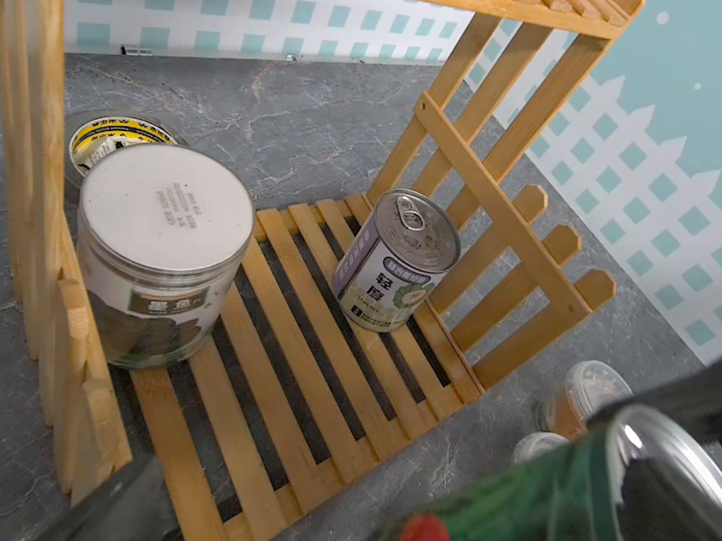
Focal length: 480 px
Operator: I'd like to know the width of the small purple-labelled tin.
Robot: Roughly 6.8 cm.
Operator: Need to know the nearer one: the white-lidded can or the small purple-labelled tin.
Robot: The white-lidded can.
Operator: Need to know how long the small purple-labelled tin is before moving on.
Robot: Roughly 11.0 cm.
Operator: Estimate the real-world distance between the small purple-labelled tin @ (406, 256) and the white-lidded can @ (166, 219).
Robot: Roughly 16.1 cm.
